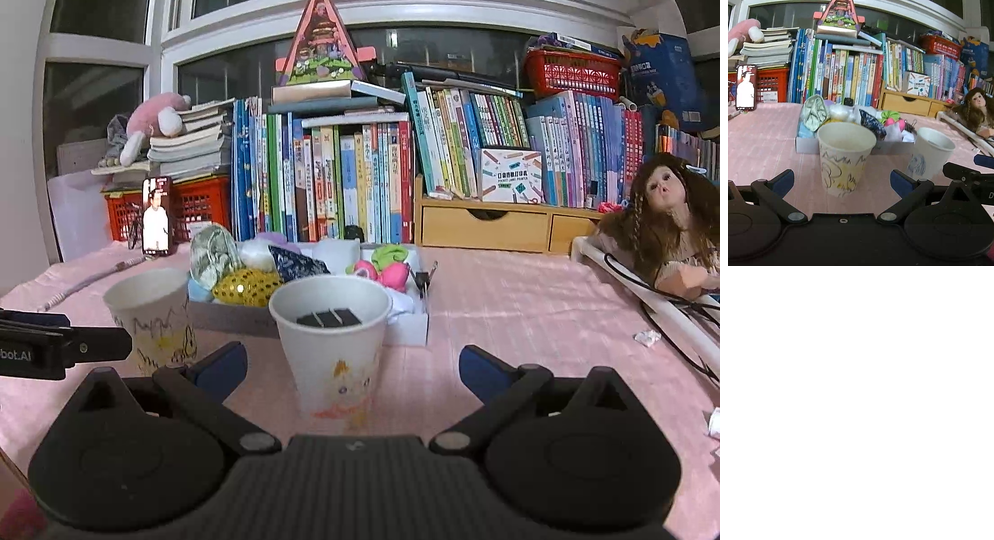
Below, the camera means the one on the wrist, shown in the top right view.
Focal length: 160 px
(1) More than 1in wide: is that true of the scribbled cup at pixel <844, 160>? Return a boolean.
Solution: true
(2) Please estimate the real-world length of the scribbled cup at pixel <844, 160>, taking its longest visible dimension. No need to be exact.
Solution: roughly 4in
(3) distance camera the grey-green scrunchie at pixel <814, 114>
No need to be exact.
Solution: roughly 14in
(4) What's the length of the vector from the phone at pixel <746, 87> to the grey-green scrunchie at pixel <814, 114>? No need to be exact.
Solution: roughly 12in
